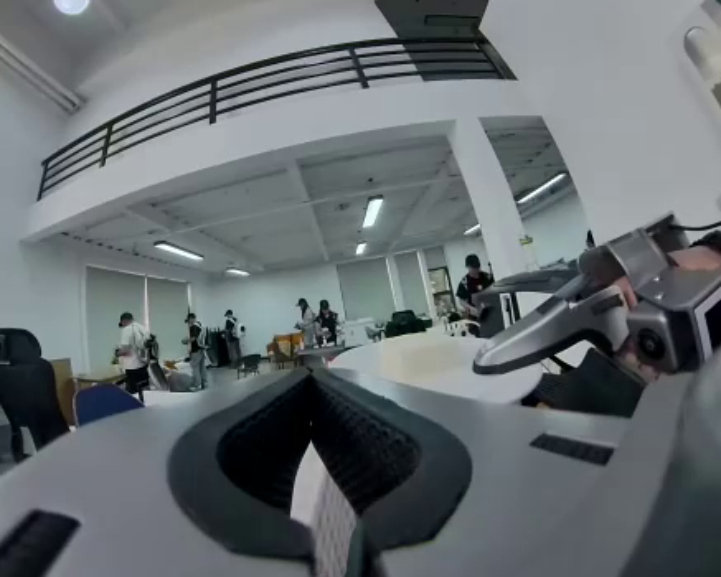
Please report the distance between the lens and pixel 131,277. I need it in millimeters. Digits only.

3543

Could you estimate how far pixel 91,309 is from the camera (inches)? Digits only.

101.4

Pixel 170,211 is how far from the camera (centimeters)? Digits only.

244.9

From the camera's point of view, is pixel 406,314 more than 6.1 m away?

no

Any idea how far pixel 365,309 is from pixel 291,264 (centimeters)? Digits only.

185.0

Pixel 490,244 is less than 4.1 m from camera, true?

yes

